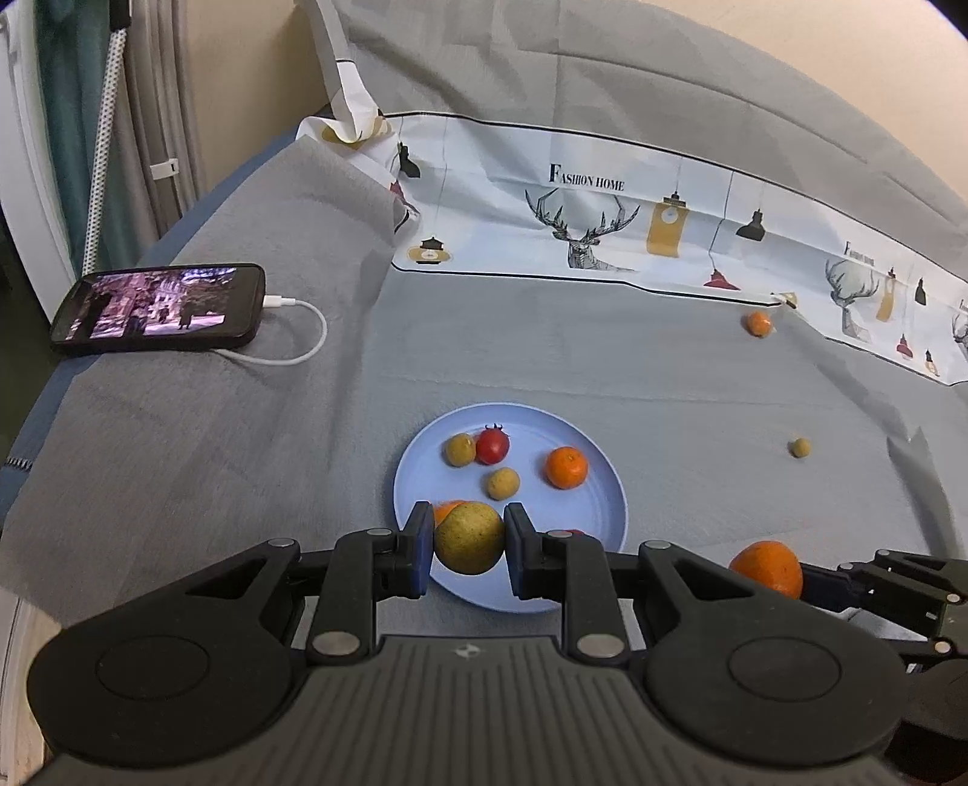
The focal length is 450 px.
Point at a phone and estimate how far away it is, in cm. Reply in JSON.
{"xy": [161, 306], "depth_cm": 24.5}
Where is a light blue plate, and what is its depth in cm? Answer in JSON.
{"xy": [596, 444], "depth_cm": 41.1}
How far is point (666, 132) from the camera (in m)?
0.565
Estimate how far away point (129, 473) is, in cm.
18.8
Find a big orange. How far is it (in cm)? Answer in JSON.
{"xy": [769, 567], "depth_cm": 15.1}
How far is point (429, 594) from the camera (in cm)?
32.5
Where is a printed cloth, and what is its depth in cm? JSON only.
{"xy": [605, 211], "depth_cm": 66.1}
